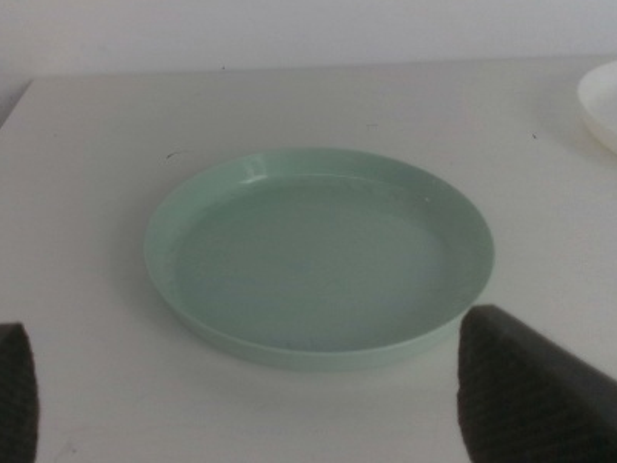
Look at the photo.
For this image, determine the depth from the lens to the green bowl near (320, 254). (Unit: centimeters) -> 40
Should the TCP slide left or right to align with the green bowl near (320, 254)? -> right
